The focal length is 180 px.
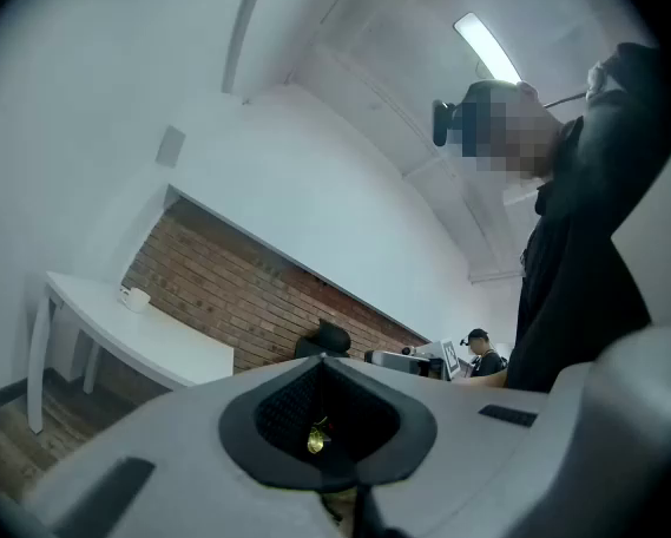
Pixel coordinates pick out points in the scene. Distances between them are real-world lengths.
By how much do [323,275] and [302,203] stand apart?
0.543 metres

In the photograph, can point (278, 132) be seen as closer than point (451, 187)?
Yes

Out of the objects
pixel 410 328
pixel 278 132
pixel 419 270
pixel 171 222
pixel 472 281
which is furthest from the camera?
pixel 472 281

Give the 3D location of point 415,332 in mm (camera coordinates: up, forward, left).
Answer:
(-656, 1750, -846)

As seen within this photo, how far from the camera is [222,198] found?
92.6 centimetres

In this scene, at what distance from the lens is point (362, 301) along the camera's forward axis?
4.701 ft

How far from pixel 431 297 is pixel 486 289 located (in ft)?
8.316

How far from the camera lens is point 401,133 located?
1.686 metres

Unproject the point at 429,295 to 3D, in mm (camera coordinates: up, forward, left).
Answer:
(-310, 1995, -1118)

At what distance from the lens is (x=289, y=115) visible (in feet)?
4.285

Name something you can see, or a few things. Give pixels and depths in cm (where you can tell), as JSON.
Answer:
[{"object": "white table", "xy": [166, 342], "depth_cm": 52.5}, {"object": "cup", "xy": [135, 299]}]

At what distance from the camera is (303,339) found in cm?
104.1

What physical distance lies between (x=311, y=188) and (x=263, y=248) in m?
0.593

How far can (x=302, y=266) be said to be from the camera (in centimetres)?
119.4

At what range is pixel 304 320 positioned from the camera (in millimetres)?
1254

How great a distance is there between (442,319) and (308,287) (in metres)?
1.862

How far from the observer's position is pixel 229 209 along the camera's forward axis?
0.944 meters

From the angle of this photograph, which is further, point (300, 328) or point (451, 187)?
point (451, 187)
